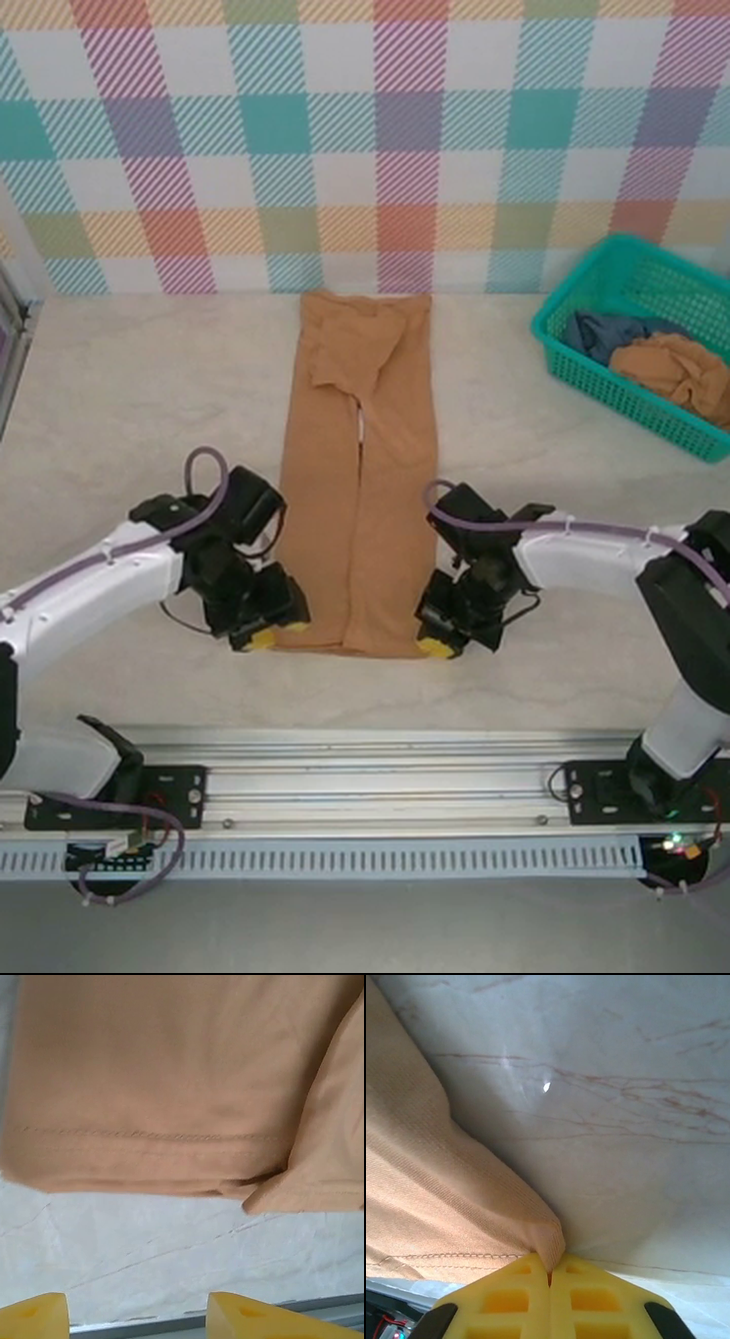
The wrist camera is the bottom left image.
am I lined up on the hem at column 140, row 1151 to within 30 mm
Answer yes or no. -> yes
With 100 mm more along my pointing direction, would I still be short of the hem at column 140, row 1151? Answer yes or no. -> no
